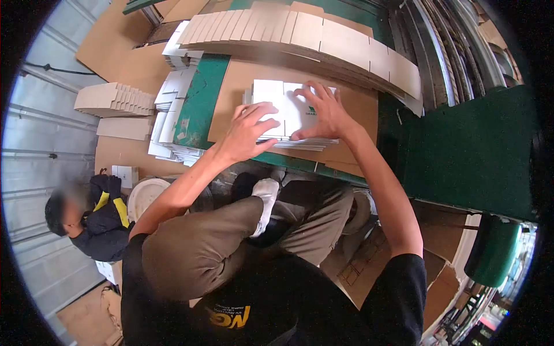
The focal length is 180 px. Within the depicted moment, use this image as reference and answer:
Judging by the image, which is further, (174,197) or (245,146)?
(245,146)

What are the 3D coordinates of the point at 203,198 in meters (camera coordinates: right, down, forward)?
(-0.369, 0.139, 0.871)

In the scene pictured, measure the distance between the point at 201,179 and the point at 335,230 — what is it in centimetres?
49.3

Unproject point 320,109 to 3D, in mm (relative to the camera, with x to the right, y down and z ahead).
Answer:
(101, -135, 357)

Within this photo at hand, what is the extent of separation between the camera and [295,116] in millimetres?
403

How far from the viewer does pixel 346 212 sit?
622mm

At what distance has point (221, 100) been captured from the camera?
0.48m

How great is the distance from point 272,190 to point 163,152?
1.843 ft

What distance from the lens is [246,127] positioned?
0.33 m

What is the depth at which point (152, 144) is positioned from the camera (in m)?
0.73

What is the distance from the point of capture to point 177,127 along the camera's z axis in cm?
47.3

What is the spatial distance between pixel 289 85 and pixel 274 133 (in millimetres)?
136

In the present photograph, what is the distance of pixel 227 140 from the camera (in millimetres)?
337

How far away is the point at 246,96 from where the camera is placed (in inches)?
16.37

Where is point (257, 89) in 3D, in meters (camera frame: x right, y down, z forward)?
(-0.039, -0.194, 0.387)

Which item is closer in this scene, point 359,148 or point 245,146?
point 359,148

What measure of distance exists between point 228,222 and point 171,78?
0.84m

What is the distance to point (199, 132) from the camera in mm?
474

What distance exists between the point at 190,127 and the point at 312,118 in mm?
349

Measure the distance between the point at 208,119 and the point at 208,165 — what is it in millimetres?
213
